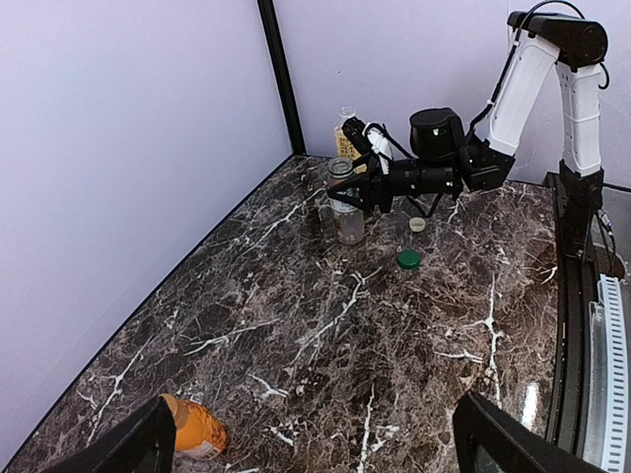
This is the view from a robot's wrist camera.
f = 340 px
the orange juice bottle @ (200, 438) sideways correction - left by 12.6 centimetres
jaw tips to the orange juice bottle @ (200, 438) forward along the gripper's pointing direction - 14.4 centimetres
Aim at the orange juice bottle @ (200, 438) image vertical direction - down
